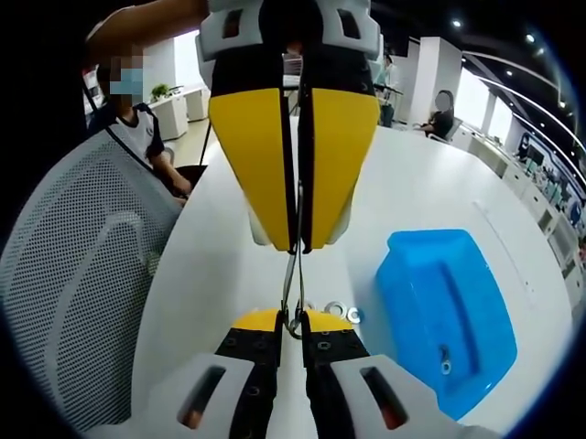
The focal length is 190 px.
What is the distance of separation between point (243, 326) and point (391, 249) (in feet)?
0.41

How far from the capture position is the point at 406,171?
355 mm

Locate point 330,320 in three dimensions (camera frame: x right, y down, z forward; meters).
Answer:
(0.018, 0.050, 0.089)

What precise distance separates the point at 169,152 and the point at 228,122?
1.04 metres

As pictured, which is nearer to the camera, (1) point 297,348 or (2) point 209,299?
(1) point 297,348

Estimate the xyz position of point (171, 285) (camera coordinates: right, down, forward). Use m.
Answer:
(-0.122, 0.062, 0.157)

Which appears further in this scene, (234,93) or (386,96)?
(386,96)

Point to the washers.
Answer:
(336, 310)

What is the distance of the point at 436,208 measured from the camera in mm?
268

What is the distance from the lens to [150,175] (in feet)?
0.64

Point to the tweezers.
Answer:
(293,275)

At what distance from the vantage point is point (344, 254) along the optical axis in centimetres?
19.8

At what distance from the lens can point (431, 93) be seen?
242.9cm

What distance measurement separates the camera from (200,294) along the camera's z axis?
15.5cm

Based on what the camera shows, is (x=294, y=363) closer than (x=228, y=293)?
Yes

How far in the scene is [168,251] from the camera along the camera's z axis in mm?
186

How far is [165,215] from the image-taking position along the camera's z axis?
0.21m

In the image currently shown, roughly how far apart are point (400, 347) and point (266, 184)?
0.16m

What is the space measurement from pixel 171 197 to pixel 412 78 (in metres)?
4.74
